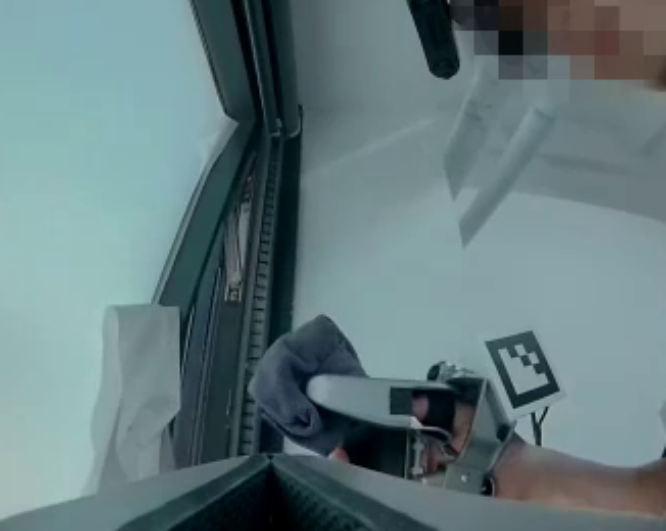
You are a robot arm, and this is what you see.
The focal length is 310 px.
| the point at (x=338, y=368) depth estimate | 0.234m |
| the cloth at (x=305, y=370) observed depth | 0.224m |
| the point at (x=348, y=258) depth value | 0.469m |
